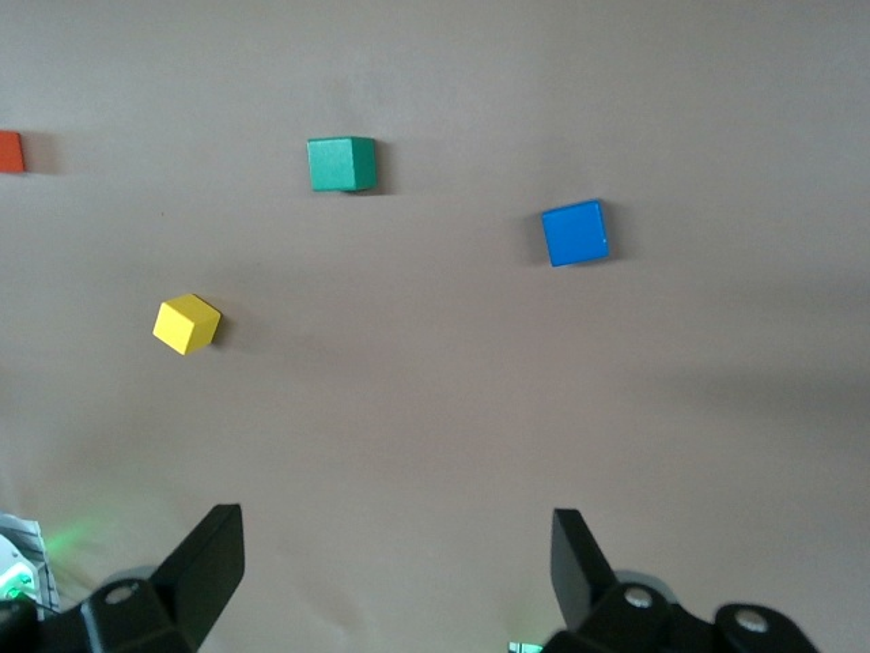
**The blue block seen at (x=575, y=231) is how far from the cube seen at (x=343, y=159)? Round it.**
Around 0.23 m

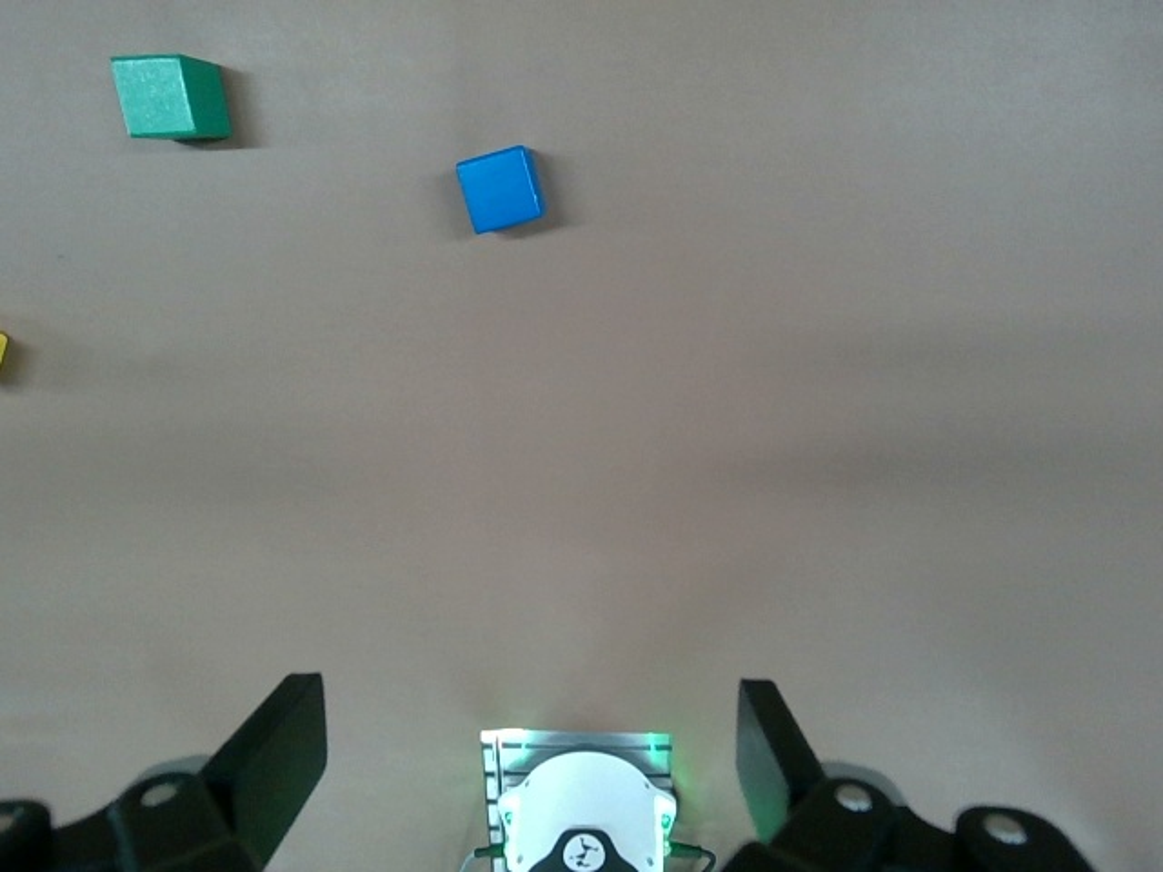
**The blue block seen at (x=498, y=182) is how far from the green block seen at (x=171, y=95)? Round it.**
Around 0.22 m

